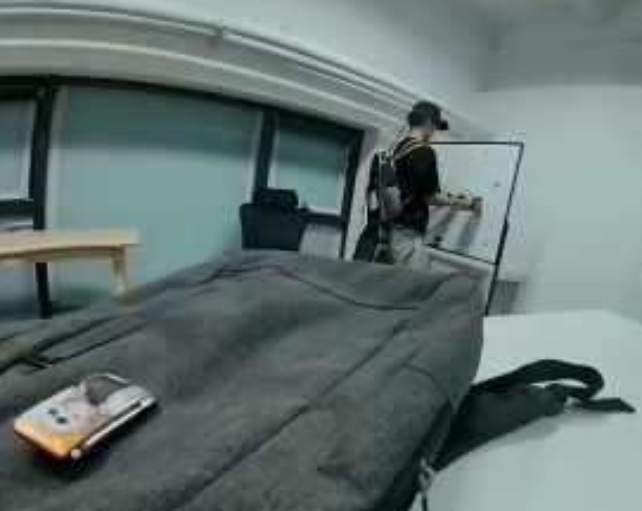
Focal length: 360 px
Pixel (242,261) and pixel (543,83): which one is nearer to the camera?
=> Should be pixel (242,261).
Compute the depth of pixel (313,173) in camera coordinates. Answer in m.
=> Looks like 3.65 meters.
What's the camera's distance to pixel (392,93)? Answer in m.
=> The camera is 3.16 meters from pixel (392,93).
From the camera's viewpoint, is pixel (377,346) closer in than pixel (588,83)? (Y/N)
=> Y
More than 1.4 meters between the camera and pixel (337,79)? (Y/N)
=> Y
